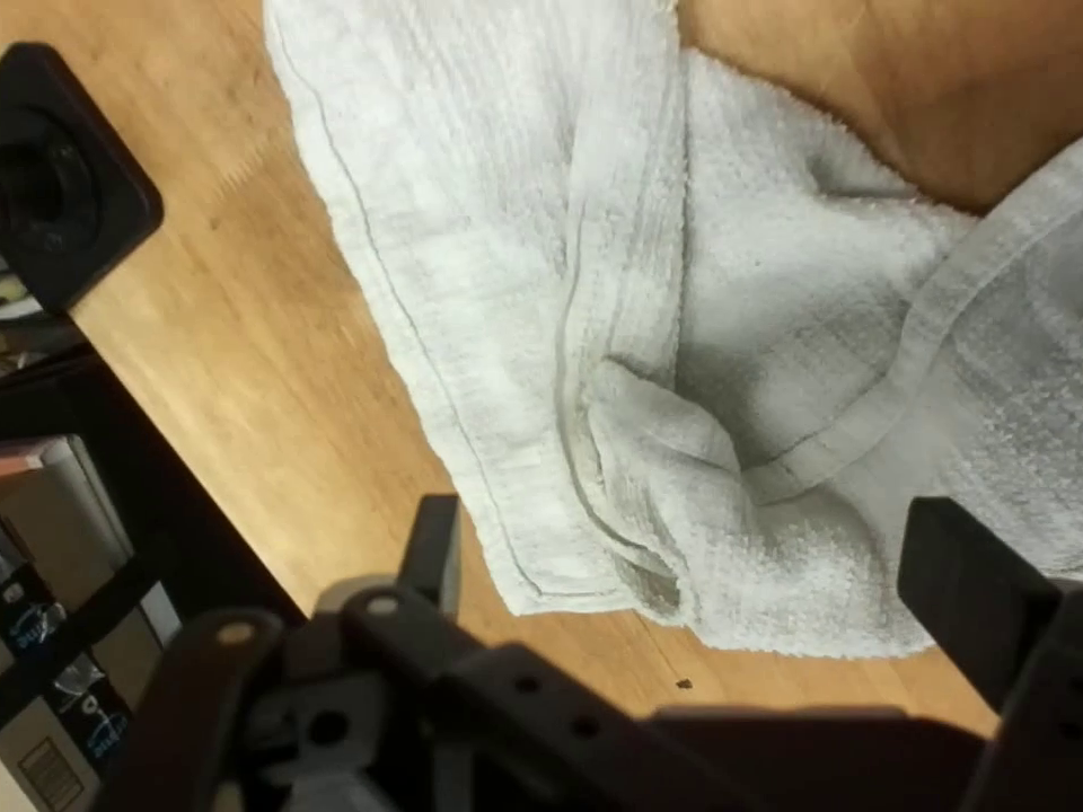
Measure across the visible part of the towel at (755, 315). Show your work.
Physical span ≈ 16.0 cm
Edge pixels: (755, 79), (755, 649)
Span in the image = 649 - 79 = 570 px
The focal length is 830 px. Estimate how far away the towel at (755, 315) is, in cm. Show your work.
Depth = focal length × physical span / span in the image = 830 × 16.0 / 570 = 23.3 cm
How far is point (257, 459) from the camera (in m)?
0.356
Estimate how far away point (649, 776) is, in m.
0.075
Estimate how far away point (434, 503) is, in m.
0.150
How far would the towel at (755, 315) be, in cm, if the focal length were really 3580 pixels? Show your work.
Depth = focal length × physical span / span in the image = 3580 × 16.0 / 570 = 100.5 cm
